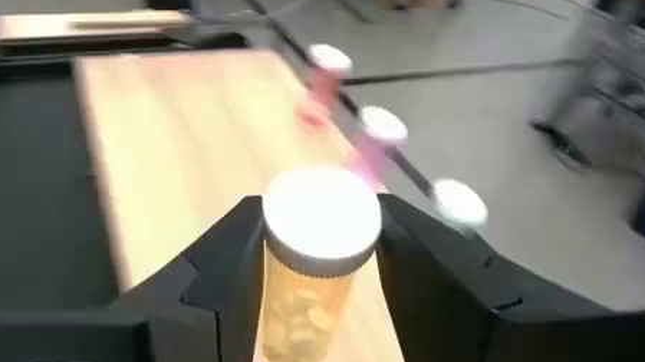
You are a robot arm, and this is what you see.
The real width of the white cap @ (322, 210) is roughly 0.024 meters.
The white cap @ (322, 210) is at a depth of 0.096 meters.
